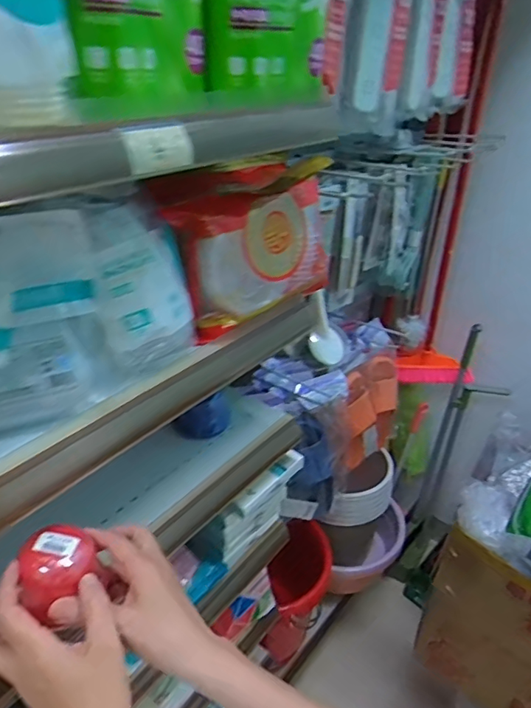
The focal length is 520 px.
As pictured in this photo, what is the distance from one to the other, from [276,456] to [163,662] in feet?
1.350

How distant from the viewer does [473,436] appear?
1.693 metres

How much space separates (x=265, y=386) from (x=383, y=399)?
39.2 centimetres

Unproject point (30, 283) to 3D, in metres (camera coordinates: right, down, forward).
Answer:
(-0.185, -0.056, 0.407)

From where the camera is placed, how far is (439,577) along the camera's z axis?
3.858 feet

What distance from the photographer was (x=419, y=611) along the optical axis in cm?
177.9

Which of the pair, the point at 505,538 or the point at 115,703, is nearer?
the point at 115,703

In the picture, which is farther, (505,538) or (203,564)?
(505,538)

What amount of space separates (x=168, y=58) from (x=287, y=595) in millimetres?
1350

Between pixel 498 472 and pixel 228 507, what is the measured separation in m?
0.741

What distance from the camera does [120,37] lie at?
37.3 centimetres

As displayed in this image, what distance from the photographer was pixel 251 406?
2.673 ft

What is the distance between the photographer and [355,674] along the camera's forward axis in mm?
1749

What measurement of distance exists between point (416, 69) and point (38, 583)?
33.60 inches

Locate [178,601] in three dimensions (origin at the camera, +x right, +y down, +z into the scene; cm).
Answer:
(-7.3, 20.8, 43.3)

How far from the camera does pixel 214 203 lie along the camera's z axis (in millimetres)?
520

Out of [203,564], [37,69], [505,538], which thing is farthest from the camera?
[505,538]

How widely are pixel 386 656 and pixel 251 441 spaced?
4.459 ft

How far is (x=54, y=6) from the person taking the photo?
0.317m

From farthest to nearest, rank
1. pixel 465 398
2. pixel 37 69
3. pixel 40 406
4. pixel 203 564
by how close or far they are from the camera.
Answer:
pixel 465 398 → pixel 203 564 → pixel 40 406 → pixel 37 69

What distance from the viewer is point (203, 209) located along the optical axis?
51.6 cm

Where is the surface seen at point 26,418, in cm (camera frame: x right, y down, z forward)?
(-19.7, 5.3, 42.6)
